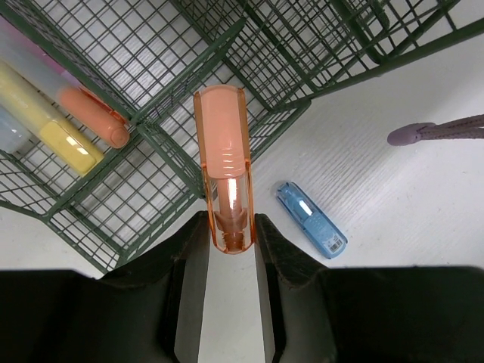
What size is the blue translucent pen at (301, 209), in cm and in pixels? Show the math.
True size ≈ 8.6 cm
Edge pixels: (279, 185), (341, 253)
Apparent size = √((341 - 279)² + (253 - 185)²) = 92 px
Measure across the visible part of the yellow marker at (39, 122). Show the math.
True size ≈ 2.3 cm
Edge pixels: (31, 131), (53, 107)
Apparent size = √((53 - 31)² + (131 - 107)²) = 33 px
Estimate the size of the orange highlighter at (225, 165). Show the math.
True size ≈ 8.5 cm
Edge pixels: (218, 86), (233, 253)
Apparent size = √((233 - 218)² + (253 - 86)²) = 168 px
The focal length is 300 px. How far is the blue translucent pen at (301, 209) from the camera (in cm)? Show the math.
Distance = focal length · true size / apparent size = 300 · 8.6 / 92 = 28.0 cm
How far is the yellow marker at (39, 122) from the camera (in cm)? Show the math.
Distance = focal length · true size / apparent size = 300 · 2.3 / 33 = 20.9 cm
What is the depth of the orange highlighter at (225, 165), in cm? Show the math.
Distance = focal length · true size / apparent size = 300 · 8.5 / 168 = 15.2 cm
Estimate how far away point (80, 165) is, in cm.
21.4
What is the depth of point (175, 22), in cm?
23.3
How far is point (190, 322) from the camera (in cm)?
9.5
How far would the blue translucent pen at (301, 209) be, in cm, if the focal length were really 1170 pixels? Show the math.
Distance = focal length · true size / apparent size = 1170 · 8.6 / 92 = 109.4 cm
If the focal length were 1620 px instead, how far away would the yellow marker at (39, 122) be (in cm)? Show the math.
Distance = focal length · true size / apparent size = 1620 · 2.3 / 33 = 112.9 cm
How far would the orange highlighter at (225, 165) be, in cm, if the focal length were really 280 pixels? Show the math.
Distance = focal length · true size / apparent size = 280 · 8.5 / 168 = 14.2 cm
